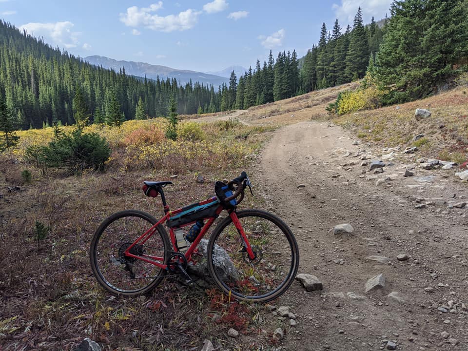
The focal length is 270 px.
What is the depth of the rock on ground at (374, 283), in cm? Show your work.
Opposite edges: (364, 286), (385, 279)
Real size ~ 31.2 cm
Apparent size = sqrt((385 - 364)**2 + (286 - 279)**2) = 22 px
Depth = focal length * real size / apparent size = 270 * 31.2 / 22 = 382.9 cm
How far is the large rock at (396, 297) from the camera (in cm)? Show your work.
Opposite edges: (388, 293), (406, 302)
Real size ~ 25.9 cm
Apparent size = sqrt((406 - 388)**2 + (302 - 293)**2) = 20 px
Depth = focal length * real size / apparent size = 270 * 25.9 / 20 = 349.6 cm
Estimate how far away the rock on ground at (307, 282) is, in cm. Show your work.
Opposite edges: (296, 276), (322, 288)
Real size ~ 42.5 cm
Apparent size = sqrt((322 - 296)**2 + (288 - 276)**2) = 29 px
Depth = focal length * real size / apparent size = 270 * 42.5 / 29 = 395.7 cm
